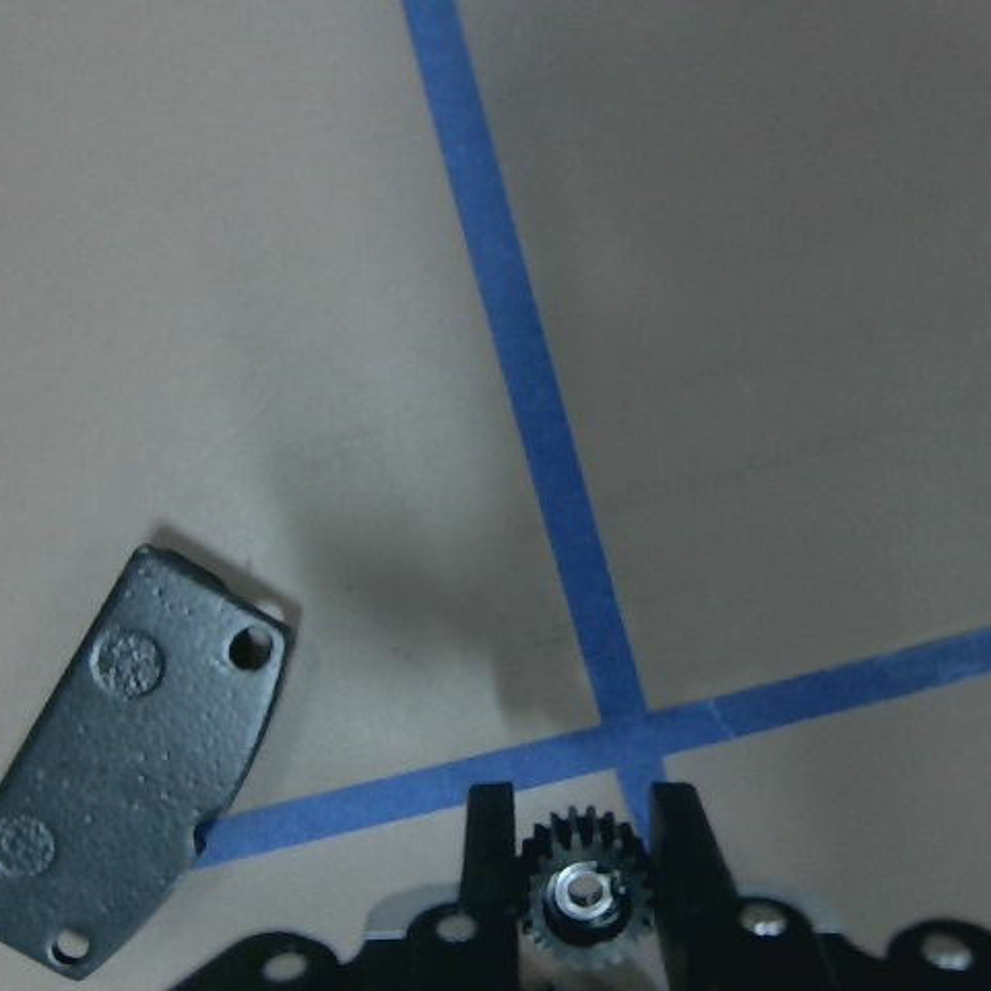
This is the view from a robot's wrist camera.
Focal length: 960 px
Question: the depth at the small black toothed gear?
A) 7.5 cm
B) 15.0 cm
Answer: B)

